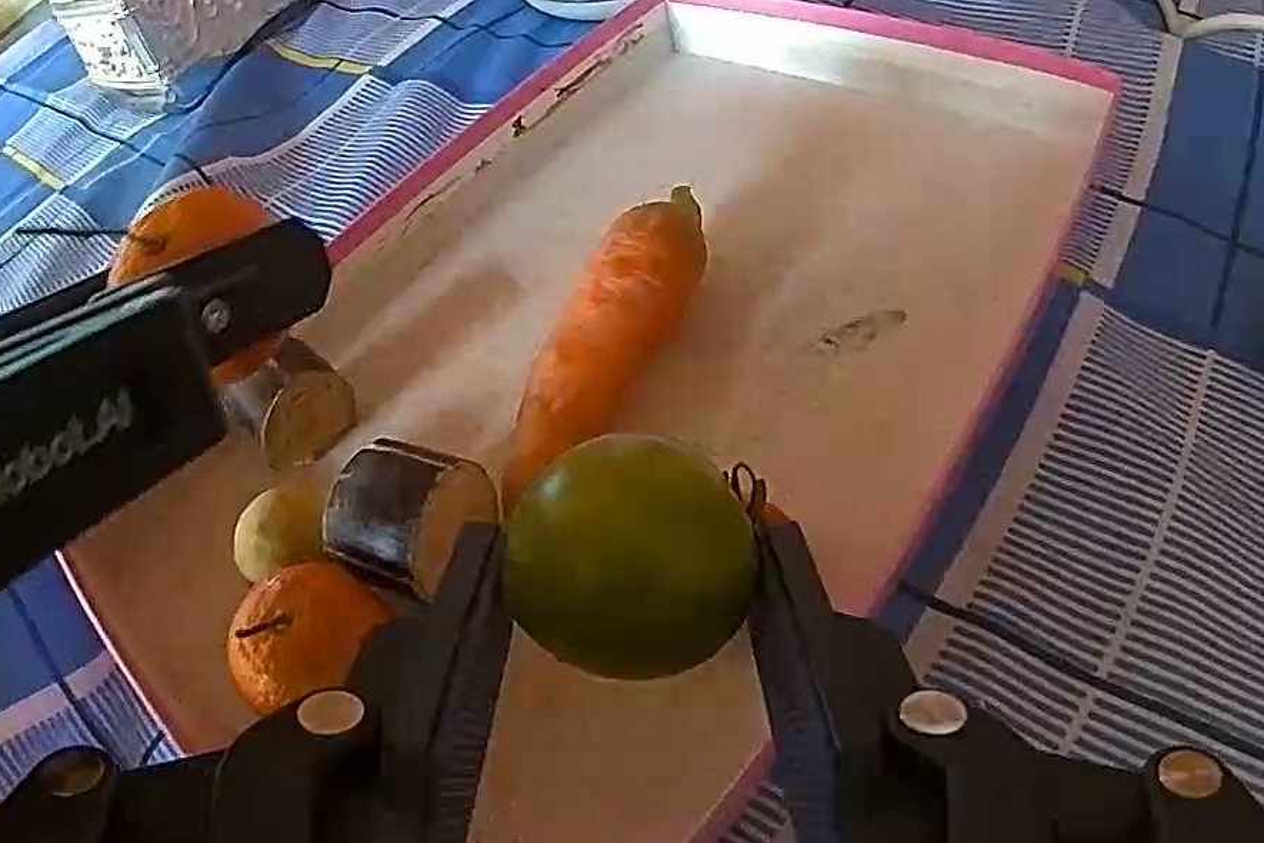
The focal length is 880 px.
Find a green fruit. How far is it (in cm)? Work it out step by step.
Location: (627, 547)
Edges: (505, 551), (756, 563)
Size in the image = √((756 − 505)² + (563 − 551)²) = 251 px
Real size ≈ 3.2 cm
Distance = focal length × real size / size in the image = 880 × 3.2 / 251 = 11.2 cm
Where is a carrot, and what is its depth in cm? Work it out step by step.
Location: (634, 289)
Edges: (554, 323), (641, 372)
Size in the image = √((641 − 554)² + (372 − 323)²) = 100 px
Real size ≈ 2.5 cm
Distance = focal length × real size / size in the image = 880 × 2.5 / 100 = 22.0 cm
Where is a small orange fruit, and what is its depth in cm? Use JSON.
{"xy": [302, 625], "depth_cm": 16.1}
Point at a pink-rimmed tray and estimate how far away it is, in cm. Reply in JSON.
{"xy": [889, 180], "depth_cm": 26.5}
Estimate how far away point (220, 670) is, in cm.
18.9
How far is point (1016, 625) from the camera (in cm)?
16.5
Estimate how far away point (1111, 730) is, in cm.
14.3
